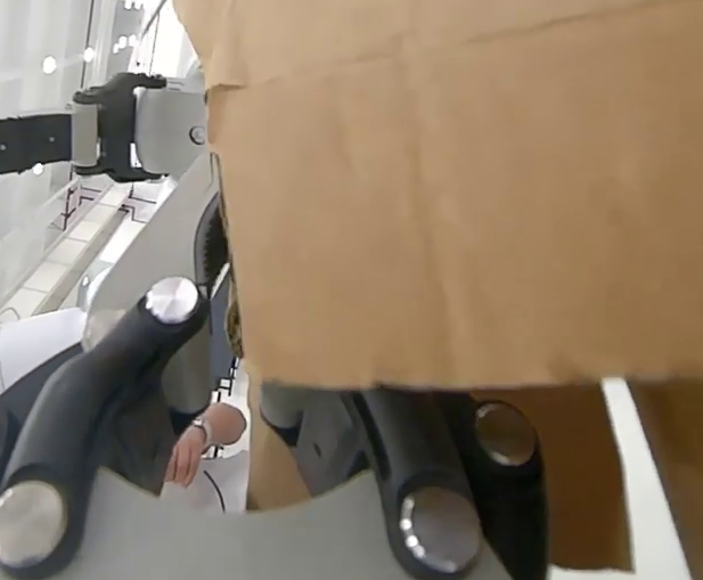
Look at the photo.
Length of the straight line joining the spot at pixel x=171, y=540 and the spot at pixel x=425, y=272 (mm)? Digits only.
40
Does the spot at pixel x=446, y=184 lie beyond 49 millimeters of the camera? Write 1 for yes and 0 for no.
1
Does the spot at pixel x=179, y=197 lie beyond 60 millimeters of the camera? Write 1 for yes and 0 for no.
1
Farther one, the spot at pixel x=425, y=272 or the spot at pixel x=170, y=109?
spot at pixel x=170, y=109
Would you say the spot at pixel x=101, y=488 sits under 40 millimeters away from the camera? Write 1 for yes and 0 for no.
0
